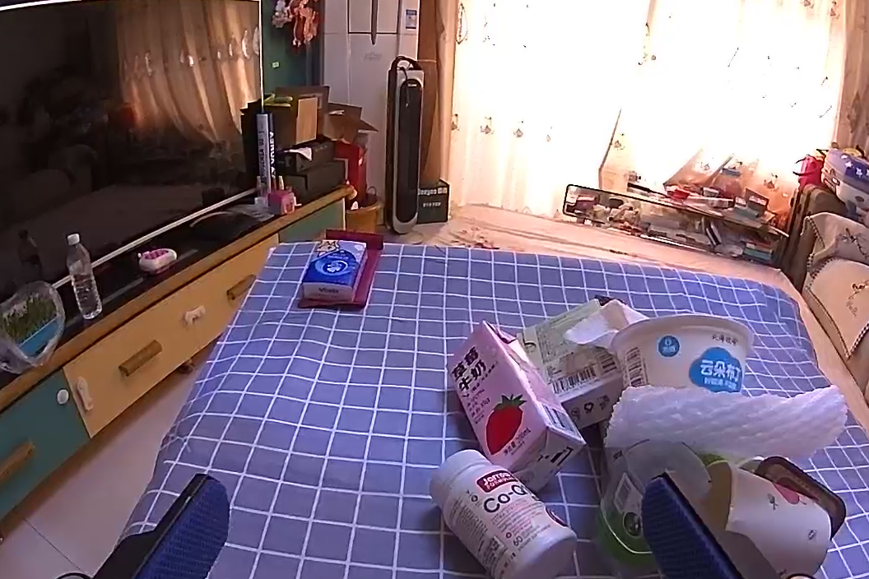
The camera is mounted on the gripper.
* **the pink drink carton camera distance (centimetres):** 29
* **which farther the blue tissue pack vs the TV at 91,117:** TV
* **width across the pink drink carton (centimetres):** 6
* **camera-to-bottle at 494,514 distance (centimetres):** 25
